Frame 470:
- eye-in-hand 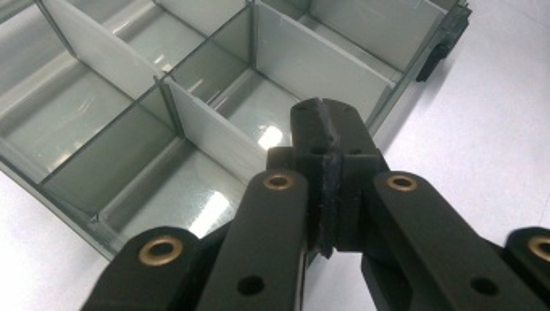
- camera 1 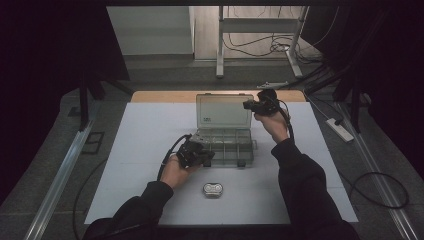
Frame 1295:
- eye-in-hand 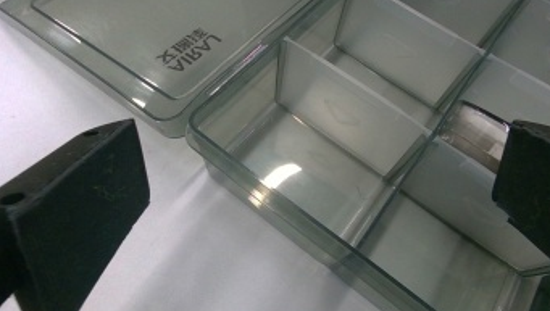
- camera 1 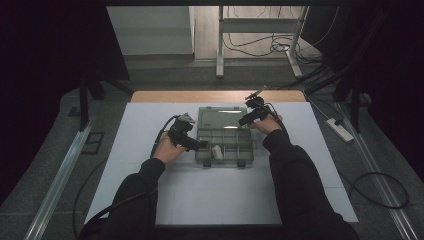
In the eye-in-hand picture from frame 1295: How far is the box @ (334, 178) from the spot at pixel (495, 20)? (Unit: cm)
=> The direct distance between the box @ (334, 178) and the spot at pixel (495, 20) works out to 11 cm.
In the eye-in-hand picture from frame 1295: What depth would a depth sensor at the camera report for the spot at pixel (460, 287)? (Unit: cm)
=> The photo places the spot at pixel (460, 287) at a depth of 13 cm.
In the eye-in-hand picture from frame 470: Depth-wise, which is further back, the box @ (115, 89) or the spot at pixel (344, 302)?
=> Comparing how far the box @ (115, 89) and the spot at pixel (344, 302) are from the camera, the farther is the box @ (115, 89).
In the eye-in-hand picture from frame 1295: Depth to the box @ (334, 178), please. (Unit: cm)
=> Measured from the camera, the box @ (334, 178) is 15 cm away.
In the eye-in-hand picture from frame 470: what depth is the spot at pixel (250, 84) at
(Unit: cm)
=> The photo places the spot at pixel (250, 84) at a depth of 17 cm.
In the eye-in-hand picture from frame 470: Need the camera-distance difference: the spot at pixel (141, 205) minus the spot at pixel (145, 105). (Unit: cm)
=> Relative to the camera, the spot at pixel (141, 205) is deeper than the spot at pixel (145, 105) by 2 cm.
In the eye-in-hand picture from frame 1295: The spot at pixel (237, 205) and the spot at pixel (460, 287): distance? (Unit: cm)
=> The spot at pixel (237, 205) and the spot at pixel (460, 287) are 9 cm apart.
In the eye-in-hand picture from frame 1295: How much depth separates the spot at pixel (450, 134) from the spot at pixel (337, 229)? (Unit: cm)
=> With the spot at pixel (450, 134) set to zero depth, the spot at pixel (337, 229) sits at 2 cm.
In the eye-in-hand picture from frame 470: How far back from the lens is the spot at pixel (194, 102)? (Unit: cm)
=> The distance from the camera to the spot at pixel (194, 102) comes out to 11 cm.
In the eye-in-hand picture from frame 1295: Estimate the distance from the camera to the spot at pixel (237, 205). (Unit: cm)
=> The spot at pixel (237, 205) sits 14 cm from the camera.
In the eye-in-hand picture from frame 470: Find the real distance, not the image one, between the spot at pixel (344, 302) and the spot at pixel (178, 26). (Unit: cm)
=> Measured in 3D, the distance from the spot at pixel (344, 302) to the spot at pixel (178, 26) is 15 cm.
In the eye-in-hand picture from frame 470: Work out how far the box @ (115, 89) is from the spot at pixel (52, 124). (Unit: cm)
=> The 3D distance between the box @ (115, 89) and the spot at pixel (52, 124) comes to 3 cm.
